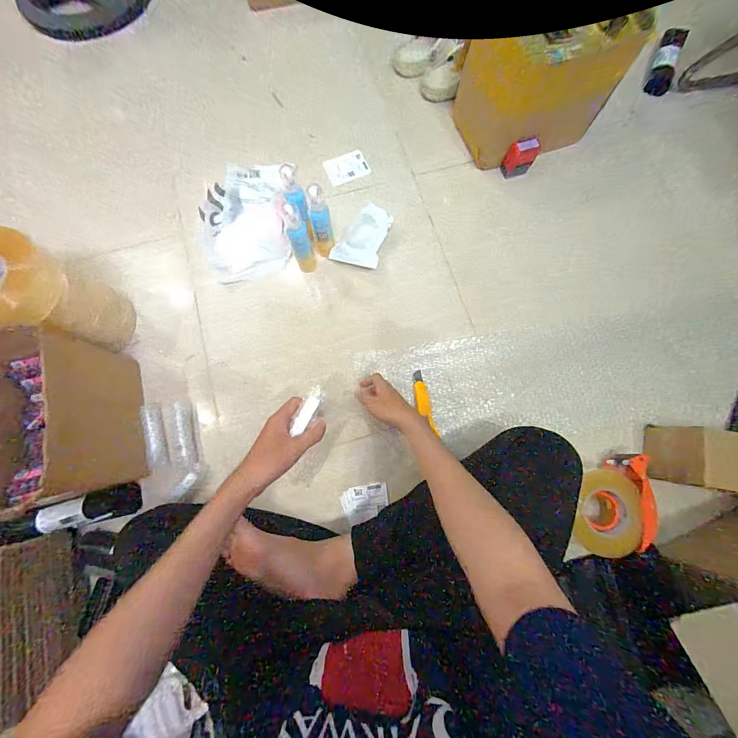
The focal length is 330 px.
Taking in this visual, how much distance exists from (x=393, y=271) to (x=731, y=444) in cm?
69.8

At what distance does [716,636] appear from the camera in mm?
524

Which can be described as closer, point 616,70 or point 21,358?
point 21,358

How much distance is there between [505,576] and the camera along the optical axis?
357 millimetres

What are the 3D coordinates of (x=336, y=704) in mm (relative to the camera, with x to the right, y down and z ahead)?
(-32, 330, 328)

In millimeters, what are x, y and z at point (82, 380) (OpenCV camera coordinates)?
(-527, 21, 614)

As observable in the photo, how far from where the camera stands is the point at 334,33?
974mm

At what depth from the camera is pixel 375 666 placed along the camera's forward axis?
379 mm

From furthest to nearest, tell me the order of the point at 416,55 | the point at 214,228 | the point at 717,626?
the point at 416,55, the point at 214,228, the point at 717,626

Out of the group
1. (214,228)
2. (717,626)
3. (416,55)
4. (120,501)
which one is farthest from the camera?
(416,55)

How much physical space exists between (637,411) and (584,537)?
281 mm

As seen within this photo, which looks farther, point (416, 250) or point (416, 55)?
point (416, 55)

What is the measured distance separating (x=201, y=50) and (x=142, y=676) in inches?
55.65

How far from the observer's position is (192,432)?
68.7 cm

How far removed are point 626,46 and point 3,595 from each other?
1.47 m

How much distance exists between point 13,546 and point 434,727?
0.67 meters

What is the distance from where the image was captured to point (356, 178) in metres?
0.85

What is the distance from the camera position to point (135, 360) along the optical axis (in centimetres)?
72.1

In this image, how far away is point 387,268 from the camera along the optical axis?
0.78 meters

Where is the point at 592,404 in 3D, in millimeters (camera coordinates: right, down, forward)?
(460, 74, 689)

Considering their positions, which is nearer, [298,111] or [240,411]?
[240,411]

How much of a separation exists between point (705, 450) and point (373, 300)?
684 millimetres

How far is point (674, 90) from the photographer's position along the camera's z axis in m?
0.86
